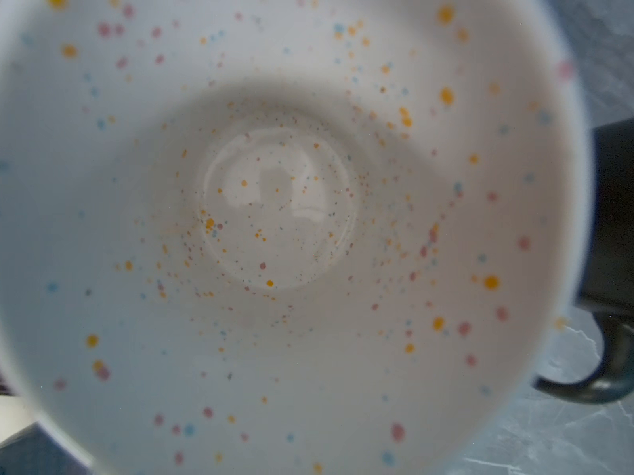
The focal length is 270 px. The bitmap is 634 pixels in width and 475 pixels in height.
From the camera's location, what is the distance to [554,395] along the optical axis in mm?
136

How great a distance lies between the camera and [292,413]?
72mm

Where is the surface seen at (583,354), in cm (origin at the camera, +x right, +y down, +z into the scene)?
(19.0, 7.8, 22.1)

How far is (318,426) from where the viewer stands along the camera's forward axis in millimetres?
66

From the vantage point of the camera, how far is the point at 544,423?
22.3 centimetres

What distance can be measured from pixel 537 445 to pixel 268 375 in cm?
25.1

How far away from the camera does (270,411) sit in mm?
72

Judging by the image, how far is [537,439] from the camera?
0.224 m

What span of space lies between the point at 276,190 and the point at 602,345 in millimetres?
259

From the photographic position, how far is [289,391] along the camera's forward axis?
79 mm

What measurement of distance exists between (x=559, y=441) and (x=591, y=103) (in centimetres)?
22.8

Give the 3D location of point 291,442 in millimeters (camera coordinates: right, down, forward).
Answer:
(-6, 45, 64)

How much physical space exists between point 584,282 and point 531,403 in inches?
5.85

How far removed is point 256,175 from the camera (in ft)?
0.413

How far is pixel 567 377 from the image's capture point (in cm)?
22.2

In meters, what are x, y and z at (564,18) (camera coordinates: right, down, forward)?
(0.162, -0.136, 0.195)
